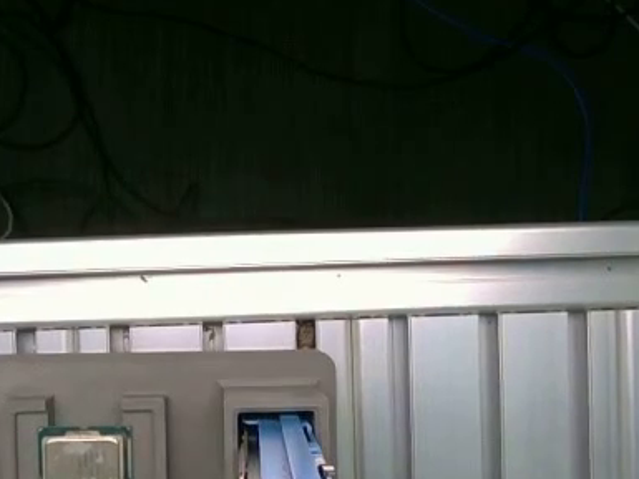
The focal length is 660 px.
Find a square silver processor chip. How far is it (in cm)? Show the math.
Location: (83, 464)
Opposite edges: (42, 474), (125, 474)
Size in the image = 125 - 42 = 83 px
Actual size ≈ 3.3 cm
Depth = focal length · actual size / size in the image = 660 · 3.3 / 83 = 26.2 cm
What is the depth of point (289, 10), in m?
1.10
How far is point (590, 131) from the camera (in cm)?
112.8
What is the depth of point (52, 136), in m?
1.10
